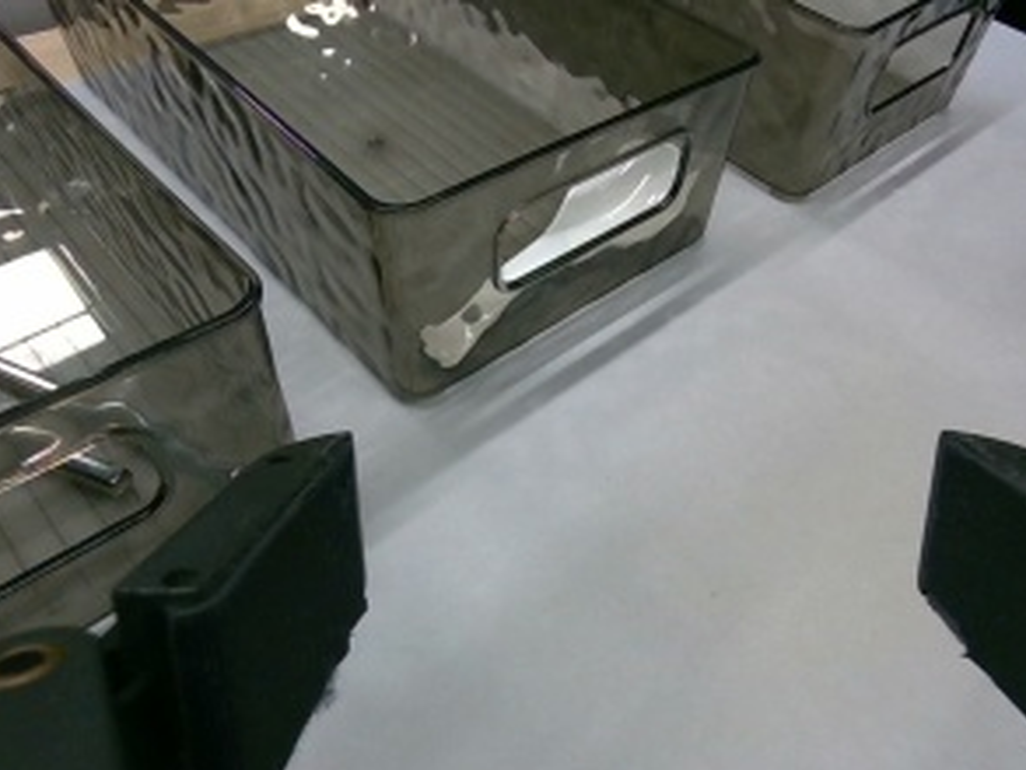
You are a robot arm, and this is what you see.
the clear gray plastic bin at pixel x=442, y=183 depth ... 32 centimeters
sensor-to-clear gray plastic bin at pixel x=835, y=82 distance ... 30 centimeters
